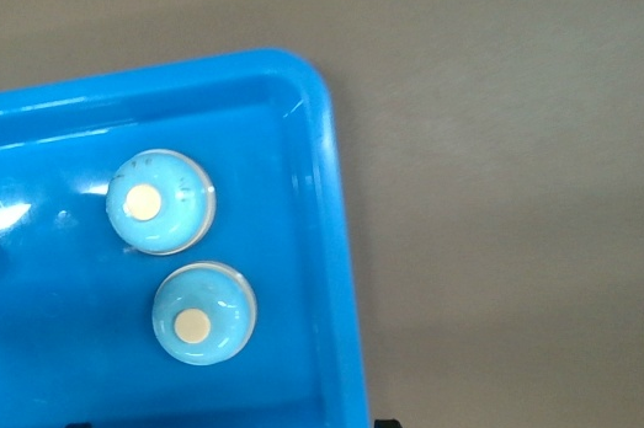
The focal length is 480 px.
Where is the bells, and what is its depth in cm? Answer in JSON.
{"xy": [159, 203], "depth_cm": 26.4}
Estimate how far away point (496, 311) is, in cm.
29.6
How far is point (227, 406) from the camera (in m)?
0.31
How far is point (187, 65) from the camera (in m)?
0.27
